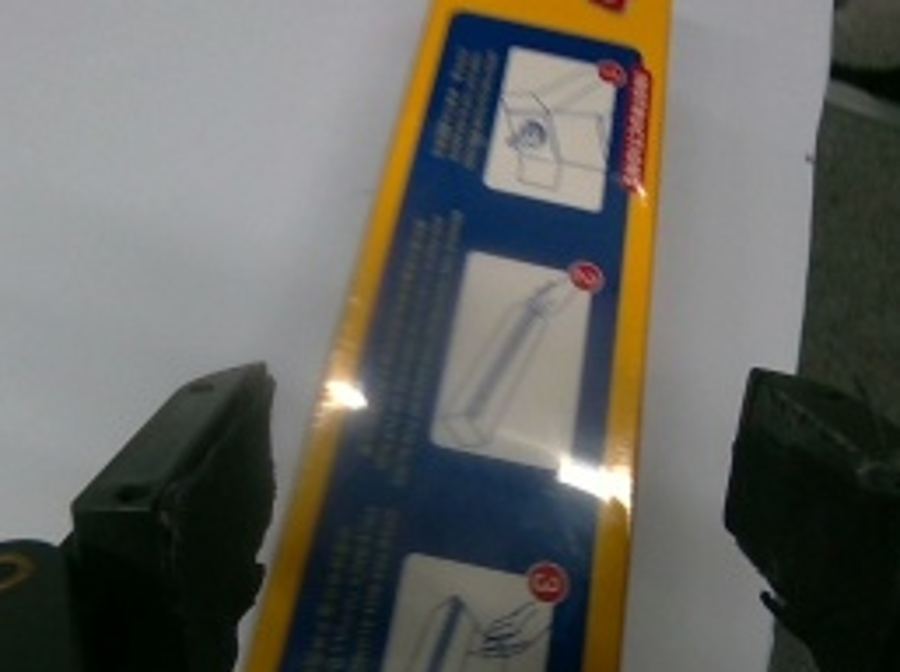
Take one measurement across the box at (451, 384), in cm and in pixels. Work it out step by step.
True size: about 5.6 cm
Edges: (326, 374), (640, 400)
Apparent size = sqrt((640 - 326)^2 + (400 - 374)^2) = 315 px
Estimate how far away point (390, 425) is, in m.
0.130
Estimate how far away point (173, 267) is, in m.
0.189
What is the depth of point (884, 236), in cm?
104.3
